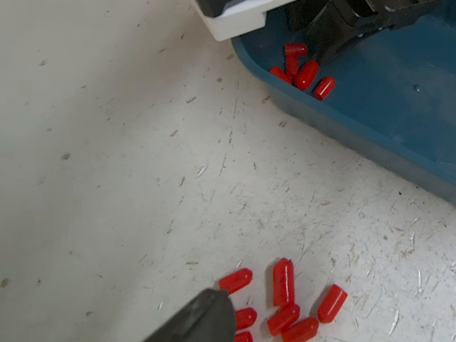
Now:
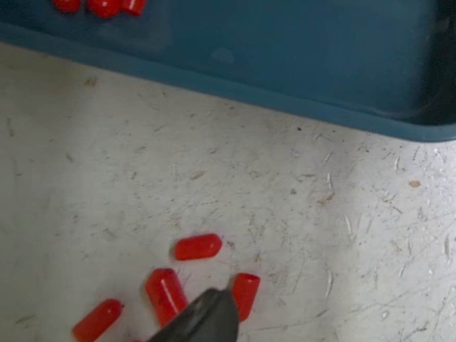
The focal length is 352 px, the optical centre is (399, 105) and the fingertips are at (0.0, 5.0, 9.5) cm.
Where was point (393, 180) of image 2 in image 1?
out of view
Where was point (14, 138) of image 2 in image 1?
[230, 144]
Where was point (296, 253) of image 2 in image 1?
[376, 286]
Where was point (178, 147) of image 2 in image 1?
[319, 180]
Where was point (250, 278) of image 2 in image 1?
[340, 292]
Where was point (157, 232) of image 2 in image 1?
[289, 234]
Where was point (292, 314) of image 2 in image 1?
[361, 336]
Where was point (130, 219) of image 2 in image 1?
[275, 218]
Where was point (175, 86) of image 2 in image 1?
[330, 138]
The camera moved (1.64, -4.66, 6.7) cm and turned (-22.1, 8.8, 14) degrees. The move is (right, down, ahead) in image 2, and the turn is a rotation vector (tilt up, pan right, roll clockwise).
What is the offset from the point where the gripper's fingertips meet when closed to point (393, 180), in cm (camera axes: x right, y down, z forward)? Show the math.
Match in image 1: out of view, so can't triangulate
Depth ~ 18.7 cm
Right of the camera ~ -0.3 cm
Down from the camera ~ 3.7 cm
Offset = (right, down, depth) - fingertips = (-0.3, 3.7, 18.7) - (0.0, 5.0, 9.5) = (-0.3, -1.3, 9.2) cm
Between the fingers? no
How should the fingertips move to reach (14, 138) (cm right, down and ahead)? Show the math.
Match in image 1: (230, 144)
Lens distortion: small
Corrected for the turn = (230, 144) rotated by (22.1, -8.8, -14) degrees = (155, 56)
Disparity in x = 155 - 14 = 141 px
Pixels from centre = 155 - 399 = -244 px
Depth = (focal length * move right - pixels from centre * move ahead) / disparity = (352 * 1.64 - (-244) * 6.7) / 141 = (577.28 - (-1634.8)) / 141 = 2212.08 / 141 = 15.7 cm
Right of the camera = (x - centre x) * depth / focal length = (14 - 399) * 15.7 / 352 = -17.2 cm
Down from the camera = (y - centre y) * depth / focal length = (138 - 105) * 15.7 / 352 = 1.5 cm
Offset = (right, down, depth) - fingertips = (-17.2, 1.5, 15.7) - (0.0, 5.0, 9.5) = (-17.2, -3.5, 6.2) cm
Between the fingers? no
